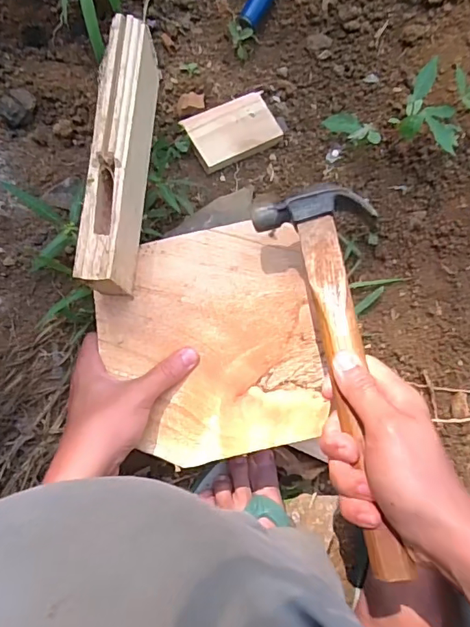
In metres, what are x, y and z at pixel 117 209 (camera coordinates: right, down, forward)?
(-0.092, -0.081, 0.385)

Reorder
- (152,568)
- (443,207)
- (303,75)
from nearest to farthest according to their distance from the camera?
1. (152,568)
2. (443,207)
3. (303,75)

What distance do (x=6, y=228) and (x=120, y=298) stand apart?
6.45 inches

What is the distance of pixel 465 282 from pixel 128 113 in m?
0.388

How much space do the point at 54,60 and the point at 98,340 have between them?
364mm

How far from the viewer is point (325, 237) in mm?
372

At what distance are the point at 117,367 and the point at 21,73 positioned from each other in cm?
36.4

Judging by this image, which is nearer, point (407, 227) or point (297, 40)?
point (407, 227)

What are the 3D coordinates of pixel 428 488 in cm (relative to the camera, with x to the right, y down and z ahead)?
(11.1, 10.0, 28.3)

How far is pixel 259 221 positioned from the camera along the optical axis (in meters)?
0.392

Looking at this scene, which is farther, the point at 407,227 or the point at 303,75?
the point at 303,75

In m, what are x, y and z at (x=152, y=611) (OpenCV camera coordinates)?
(-0.013, 0.048, 0.080)

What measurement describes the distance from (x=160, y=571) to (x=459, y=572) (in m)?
0.250

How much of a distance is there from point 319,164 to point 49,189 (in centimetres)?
30.0

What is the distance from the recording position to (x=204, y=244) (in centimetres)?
44.5

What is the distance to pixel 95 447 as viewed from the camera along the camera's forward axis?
36.0cm

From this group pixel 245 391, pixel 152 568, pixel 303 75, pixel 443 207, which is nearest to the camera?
pixel 152 568

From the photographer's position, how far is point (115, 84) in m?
0.388

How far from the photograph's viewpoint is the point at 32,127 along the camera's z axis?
1.764 ft

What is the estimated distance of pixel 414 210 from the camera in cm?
53.9

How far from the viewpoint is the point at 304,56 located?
0.592 metres

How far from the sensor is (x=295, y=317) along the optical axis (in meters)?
0.428
